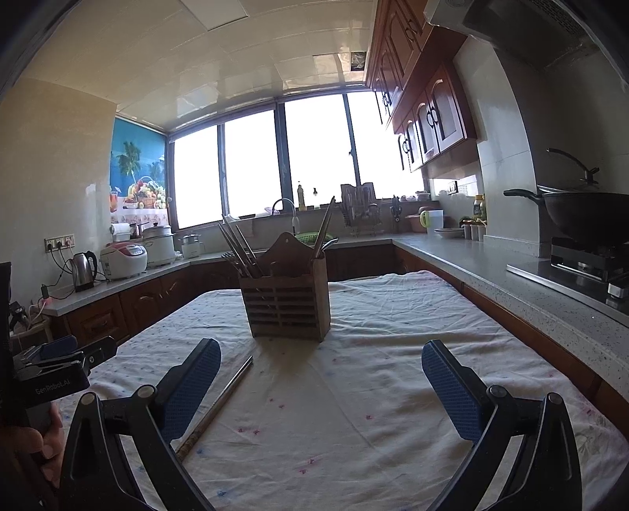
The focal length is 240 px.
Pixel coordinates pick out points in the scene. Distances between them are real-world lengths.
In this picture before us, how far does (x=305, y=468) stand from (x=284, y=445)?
0.036 meters

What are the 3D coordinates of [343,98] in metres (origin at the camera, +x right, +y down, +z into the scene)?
(0.230, -1.684, 1.947)

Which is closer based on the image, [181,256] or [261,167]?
[181,256]

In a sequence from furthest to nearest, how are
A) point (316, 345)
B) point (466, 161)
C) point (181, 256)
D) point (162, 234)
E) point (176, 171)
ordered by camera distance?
point (176, 171) → point (181, 256) → point (162, 234) → point (466, 161) → point (316, 345)

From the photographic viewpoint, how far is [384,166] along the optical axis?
6.682 ft

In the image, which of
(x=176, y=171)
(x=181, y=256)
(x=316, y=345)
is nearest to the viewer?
(x=316, y=345)

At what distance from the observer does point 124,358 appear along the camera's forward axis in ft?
1.104

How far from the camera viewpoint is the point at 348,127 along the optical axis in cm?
200.4

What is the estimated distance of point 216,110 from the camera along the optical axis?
1.999 m

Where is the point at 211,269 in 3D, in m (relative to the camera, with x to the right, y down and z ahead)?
(-0.766, -0.006, 1.597)

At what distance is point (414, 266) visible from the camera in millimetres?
1006

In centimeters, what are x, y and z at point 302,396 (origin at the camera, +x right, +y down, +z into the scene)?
(-2.1, 15.0, 26.0)

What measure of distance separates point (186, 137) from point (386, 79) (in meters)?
2.164

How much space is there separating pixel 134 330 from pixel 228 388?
45.72 inches

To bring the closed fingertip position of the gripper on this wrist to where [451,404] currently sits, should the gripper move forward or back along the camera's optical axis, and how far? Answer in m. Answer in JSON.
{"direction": "back", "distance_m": 0.057}

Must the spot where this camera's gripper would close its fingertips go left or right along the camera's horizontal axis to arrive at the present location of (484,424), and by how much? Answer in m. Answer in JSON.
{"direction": "right", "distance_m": 0.051}

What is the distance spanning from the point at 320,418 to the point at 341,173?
215.1 cm

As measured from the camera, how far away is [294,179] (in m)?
2.144

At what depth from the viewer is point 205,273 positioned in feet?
5.282

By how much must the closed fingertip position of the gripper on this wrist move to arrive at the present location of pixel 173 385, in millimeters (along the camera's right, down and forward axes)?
(-52, 4, -63)

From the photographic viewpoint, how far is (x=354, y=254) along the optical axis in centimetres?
148.2

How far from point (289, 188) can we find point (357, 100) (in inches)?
45.02

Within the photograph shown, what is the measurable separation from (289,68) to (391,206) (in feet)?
4.856

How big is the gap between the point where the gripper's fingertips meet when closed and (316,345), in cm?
27.1

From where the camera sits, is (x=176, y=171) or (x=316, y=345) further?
(x=176, y=171)

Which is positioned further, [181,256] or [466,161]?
[181,256]

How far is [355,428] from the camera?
0.199m
